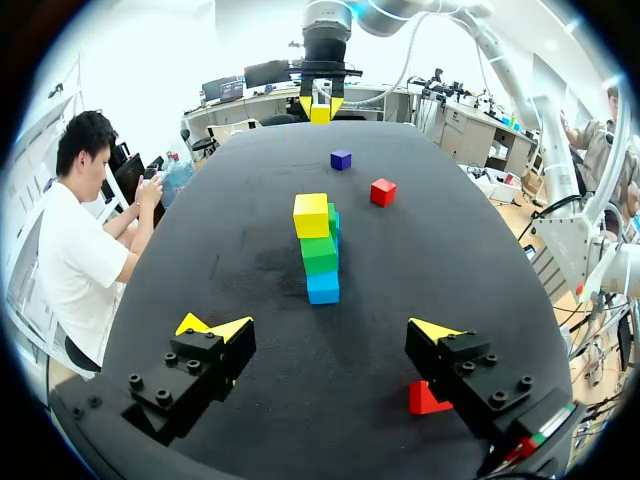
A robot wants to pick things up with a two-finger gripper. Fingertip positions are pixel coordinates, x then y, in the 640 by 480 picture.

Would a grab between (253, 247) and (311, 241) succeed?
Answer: No

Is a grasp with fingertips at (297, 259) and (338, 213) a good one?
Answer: Yes

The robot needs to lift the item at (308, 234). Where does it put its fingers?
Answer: [[289, 243], [339, 234]]

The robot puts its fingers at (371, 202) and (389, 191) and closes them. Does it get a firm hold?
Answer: Yes

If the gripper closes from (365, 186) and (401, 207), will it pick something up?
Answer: Yes

